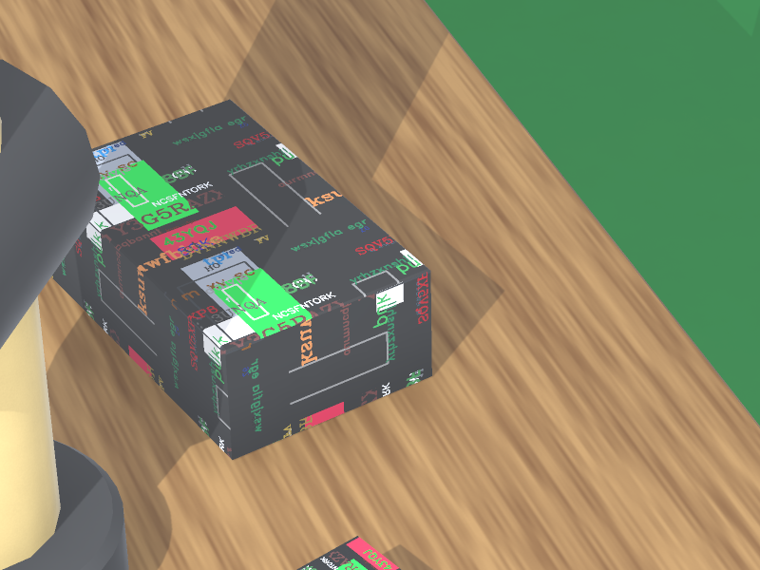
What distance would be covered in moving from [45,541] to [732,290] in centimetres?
140.1

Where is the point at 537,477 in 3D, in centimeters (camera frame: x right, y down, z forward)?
(6.4, 7.8, 121.7)

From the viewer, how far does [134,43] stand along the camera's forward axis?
149.8cm

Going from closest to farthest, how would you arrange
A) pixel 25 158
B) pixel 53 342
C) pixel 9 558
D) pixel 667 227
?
pixel 25 158, pixel 9 558, pixel 53 342, pixel 667 227

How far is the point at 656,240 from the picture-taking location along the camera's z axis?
8.299 ft

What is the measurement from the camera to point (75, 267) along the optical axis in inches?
51.41

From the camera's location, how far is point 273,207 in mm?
1277

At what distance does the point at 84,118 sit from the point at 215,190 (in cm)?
17.4

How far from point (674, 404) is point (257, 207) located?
195mm

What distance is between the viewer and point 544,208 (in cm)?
137.3

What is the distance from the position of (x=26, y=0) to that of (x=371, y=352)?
383 mm

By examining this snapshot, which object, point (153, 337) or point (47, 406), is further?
point (153, 337)

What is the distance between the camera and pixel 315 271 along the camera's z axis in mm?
1239

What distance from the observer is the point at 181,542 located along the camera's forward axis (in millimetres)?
1188

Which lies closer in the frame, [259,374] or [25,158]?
[25,158]

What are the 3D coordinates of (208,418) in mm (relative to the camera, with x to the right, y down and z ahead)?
(-71, 55, 1235)

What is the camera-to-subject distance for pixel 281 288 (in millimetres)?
1230

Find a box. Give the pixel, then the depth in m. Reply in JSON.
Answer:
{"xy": [246, 280], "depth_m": 1.235}
